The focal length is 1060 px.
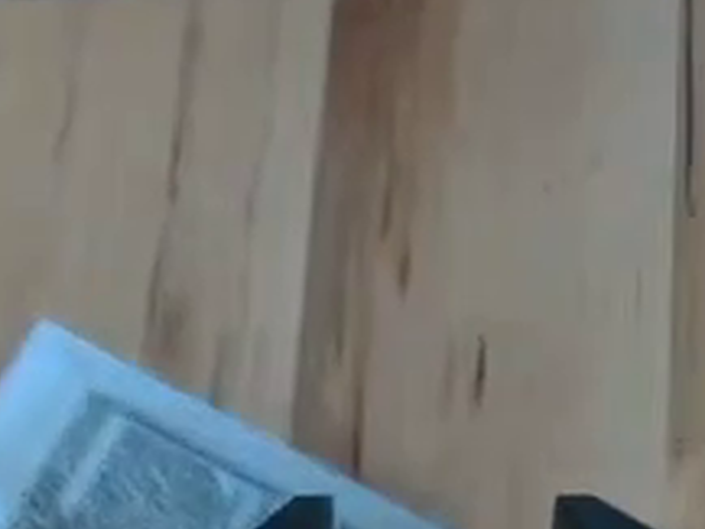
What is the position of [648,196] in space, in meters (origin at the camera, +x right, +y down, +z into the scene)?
(0.036, -0.008, 0.130)

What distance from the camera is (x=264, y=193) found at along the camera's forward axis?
130 mm

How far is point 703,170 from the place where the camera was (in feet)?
0.430

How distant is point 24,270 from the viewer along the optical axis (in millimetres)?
128

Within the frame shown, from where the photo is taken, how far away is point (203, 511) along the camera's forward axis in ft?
0.392

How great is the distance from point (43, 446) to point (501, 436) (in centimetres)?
5.4

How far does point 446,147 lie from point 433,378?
0.029m

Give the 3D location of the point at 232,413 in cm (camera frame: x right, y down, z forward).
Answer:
(-1.4, 1.8, 12.3)

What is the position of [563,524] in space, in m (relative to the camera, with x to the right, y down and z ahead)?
(0.020, 0.025, 0.098)

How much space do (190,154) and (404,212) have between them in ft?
0.090

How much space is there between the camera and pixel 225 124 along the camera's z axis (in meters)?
0.133

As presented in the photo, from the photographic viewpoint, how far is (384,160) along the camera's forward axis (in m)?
0.131

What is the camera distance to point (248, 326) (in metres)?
0.126

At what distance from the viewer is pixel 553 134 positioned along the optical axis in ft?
0.434

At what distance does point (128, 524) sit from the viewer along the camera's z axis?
11.9 centimetres

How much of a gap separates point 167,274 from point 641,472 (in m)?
0.061

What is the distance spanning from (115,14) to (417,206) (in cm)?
4.6
